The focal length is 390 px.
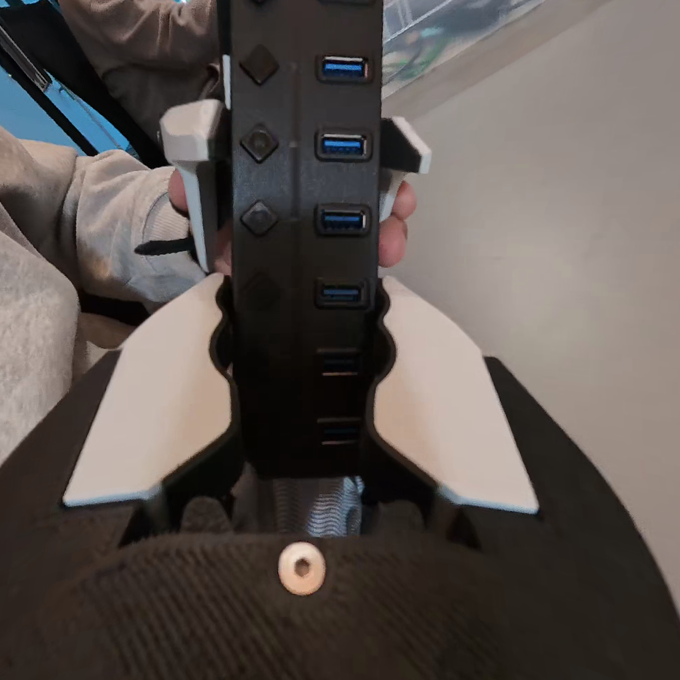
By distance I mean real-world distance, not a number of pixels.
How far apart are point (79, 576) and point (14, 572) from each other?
11mm

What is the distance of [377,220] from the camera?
0.110 meters

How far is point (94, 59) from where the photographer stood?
2.548 ft

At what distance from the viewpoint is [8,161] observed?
25.8 centimetres

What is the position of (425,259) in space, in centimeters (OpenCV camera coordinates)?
(5.1, -5.1, 24.1)

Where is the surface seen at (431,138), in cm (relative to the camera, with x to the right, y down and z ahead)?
(7.6, -17.1, 31.8)

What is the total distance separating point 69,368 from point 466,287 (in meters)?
0.235

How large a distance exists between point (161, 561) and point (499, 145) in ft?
1.027

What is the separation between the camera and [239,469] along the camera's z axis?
8.1cm

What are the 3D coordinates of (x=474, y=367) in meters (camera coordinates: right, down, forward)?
(0.030, 0.006, 0.094)

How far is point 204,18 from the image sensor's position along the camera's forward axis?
68.6cm

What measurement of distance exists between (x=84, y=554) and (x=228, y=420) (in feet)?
0.095

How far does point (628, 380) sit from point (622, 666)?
13.3 centimetres

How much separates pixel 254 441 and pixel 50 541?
0.220 feet

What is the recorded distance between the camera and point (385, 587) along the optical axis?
0.174 ft

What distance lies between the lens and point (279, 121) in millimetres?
98

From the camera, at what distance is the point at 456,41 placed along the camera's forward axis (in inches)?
15.06

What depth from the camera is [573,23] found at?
0.330 meters
